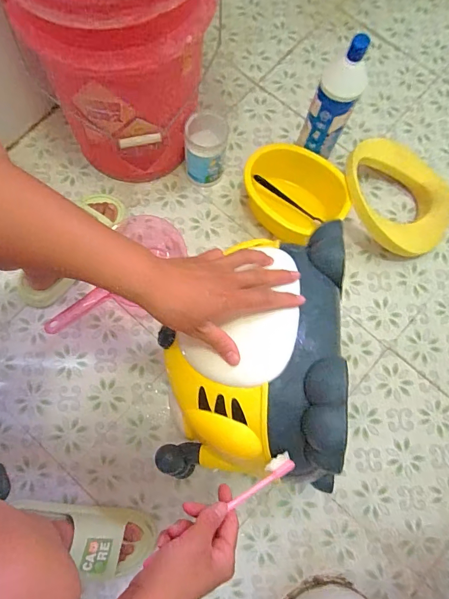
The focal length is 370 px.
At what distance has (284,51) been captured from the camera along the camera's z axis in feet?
3.197

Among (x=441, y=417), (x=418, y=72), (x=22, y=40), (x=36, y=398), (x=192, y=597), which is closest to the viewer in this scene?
(x=192, y=597)

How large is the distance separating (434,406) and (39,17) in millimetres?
904

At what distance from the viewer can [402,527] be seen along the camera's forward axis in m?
0.662

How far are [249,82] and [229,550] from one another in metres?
0.954

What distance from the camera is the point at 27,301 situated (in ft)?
2.316

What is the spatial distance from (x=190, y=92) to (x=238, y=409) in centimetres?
55.5

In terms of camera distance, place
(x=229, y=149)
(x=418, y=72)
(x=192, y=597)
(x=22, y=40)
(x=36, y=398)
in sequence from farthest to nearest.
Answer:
(x=418, y=72) > (x=229, y=149) > (x=36, y=398) > (x=22, y=40) > (x=192, y=597)

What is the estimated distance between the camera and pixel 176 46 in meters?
0.572

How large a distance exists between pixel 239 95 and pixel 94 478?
0.891 metres

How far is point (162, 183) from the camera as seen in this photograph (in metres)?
0.830

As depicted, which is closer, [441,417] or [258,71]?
[441,417]

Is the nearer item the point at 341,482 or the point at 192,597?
the point at 192,597

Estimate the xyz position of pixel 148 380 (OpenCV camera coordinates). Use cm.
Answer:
(-15.5, 16.7, 69.3)

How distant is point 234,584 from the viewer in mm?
596

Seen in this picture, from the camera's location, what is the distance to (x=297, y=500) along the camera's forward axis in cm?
64.9

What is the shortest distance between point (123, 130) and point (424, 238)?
0.629m

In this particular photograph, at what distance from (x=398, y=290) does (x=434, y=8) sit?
72.3 cm

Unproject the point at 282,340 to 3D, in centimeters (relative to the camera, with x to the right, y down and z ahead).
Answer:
(5.5, 4.6, 37.1)

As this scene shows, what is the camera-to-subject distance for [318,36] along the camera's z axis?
99.3 centimetres

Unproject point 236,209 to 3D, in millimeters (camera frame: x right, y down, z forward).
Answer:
(17, -183, 838)

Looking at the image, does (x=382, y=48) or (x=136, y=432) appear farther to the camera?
(x=382, y=48)

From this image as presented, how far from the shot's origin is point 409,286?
0.820 m
